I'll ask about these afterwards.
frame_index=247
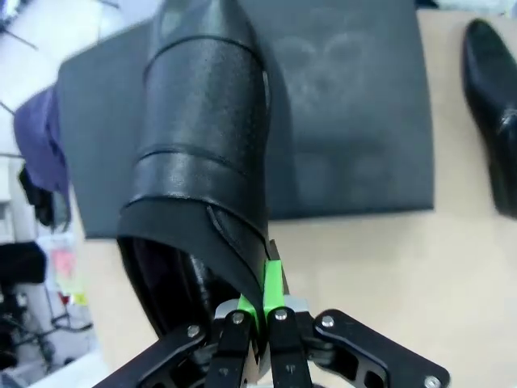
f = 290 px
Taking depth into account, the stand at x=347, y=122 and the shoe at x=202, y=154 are 7.2 inches apart.
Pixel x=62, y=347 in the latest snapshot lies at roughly 67.0 inches from the camera.
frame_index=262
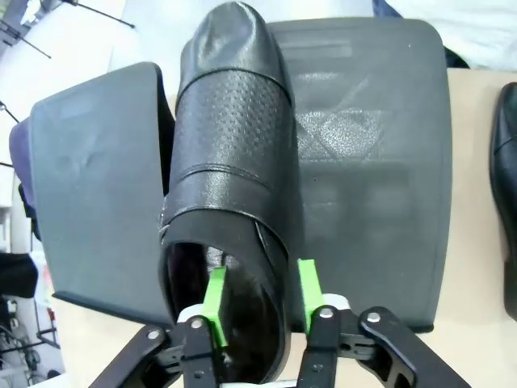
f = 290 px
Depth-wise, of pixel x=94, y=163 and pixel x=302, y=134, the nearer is pixel x=302, y=134.
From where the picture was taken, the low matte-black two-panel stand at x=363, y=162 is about 8.0 inches away.
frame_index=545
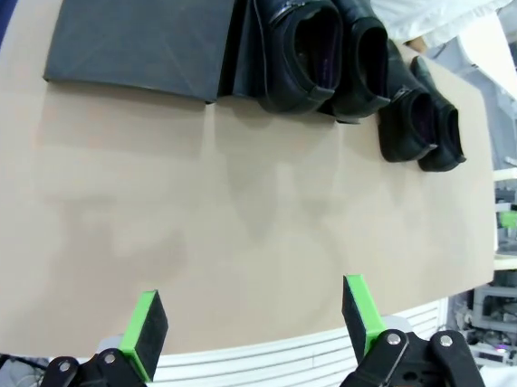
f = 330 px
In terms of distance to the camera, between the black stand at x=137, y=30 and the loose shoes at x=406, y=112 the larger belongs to the loose shoes.
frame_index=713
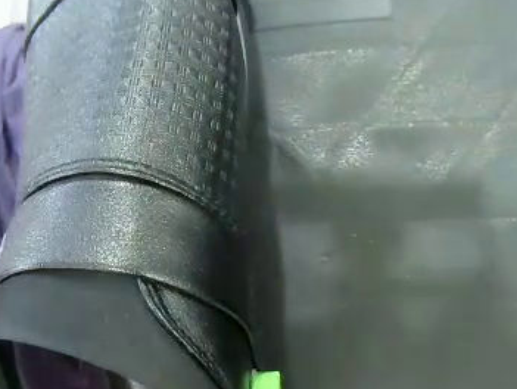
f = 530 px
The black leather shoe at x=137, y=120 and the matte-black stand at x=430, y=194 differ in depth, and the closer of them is the black leather shoe.
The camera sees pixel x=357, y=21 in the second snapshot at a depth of 7.4 inches.
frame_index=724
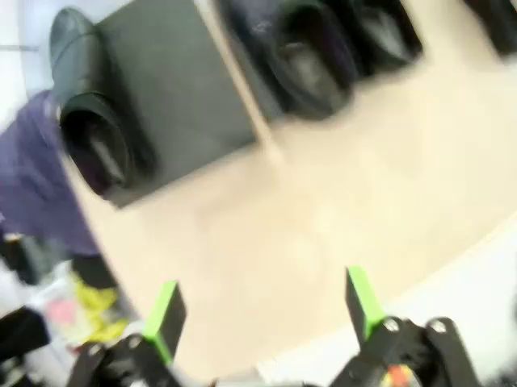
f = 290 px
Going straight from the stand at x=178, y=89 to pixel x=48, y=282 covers 60.1 inches.
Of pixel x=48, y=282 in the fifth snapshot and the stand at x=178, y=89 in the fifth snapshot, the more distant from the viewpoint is pixel x=48, y=282 in the fifth snapshot.
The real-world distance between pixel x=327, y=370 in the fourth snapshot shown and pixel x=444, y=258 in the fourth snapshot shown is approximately 2.5 inches.
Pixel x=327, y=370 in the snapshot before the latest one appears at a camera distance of 7.9 inches.
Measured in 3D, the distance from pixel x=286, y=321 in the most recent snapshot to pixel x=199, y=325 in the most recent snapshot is 5.7 inches.
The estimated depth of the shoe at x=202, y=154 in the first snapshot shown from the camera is 5.0 inches.
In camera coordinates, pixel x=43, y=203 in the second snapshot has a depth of 11.4 inches.
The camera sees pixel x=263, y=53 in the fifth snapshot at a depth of 10.2 inches.
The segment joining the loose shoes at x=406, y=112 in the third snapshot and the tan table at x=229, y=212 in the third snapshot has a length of 13.9 inches.
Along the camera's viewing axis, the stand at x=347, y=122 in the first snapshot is 10.4 inches out.
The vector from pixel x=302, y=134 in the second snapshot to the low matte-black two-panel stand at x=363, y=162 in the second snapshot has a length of 2.0 inches.
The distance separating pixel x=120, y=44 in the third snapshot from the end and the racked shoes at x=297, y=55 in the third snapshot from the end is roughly 8.1 inches.
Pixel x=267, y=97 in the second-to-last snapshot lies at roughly 7.9 inches from the camera.
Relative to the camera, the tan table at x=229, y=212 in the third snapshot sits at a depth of 17.8 inches.
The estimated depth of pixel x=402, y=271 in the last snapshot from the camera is 16.7 inches.
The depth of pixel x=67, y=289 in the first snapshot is 53.1 inches.
